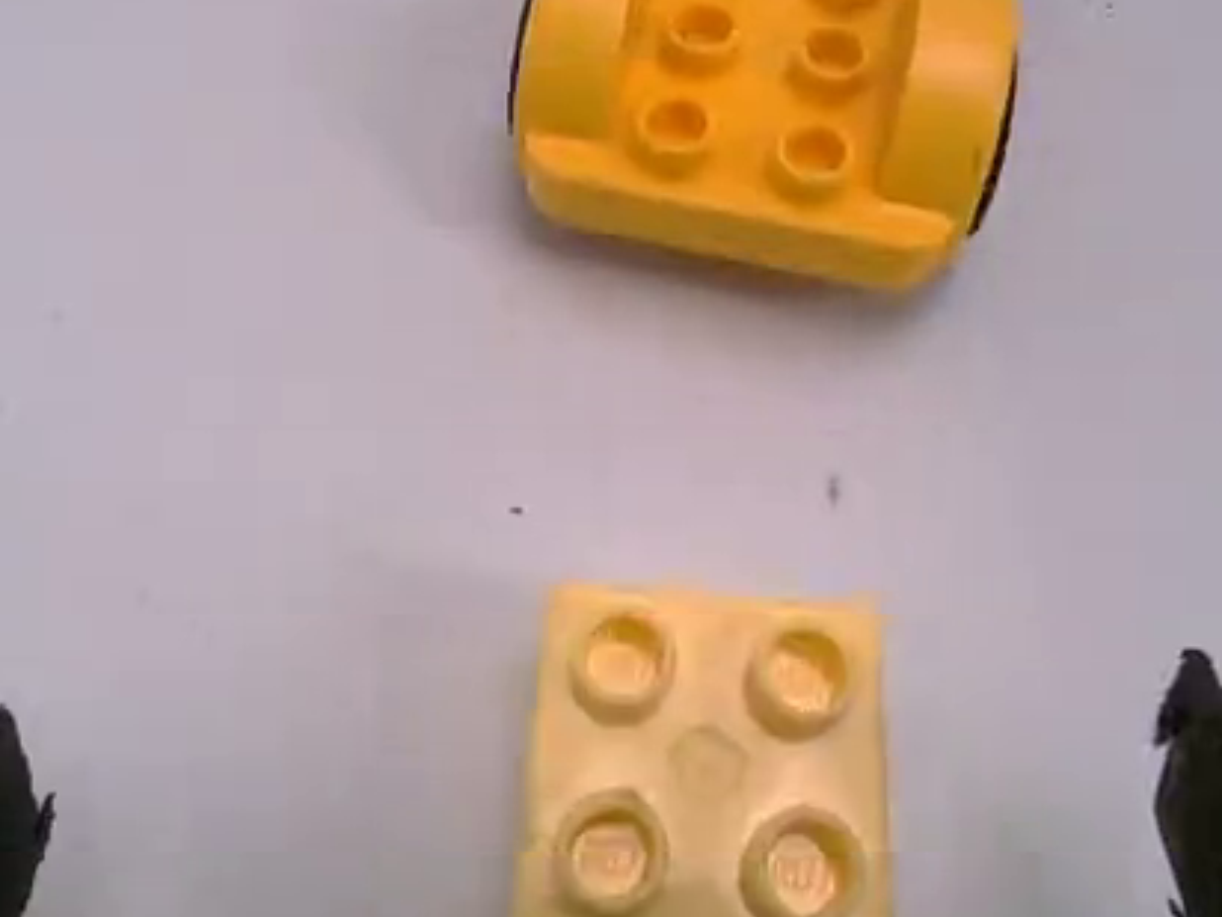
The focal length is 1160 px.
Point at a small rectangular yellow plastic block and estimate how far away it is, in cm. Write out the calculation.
Position in the image: (701, 891)
Opposite edges: (529, 813), (885, 813)
Apparent size = 885 − 529 = 356 px
True size ≈ 3.0 cm
Depth = focal length × true size ÷ apparent size = 1160 × 3.0 ÷ 356 = 9.8 cm
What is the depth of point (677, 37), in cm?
13.9
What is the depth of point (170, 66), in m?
0.169
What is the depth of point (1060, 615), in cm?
13.1
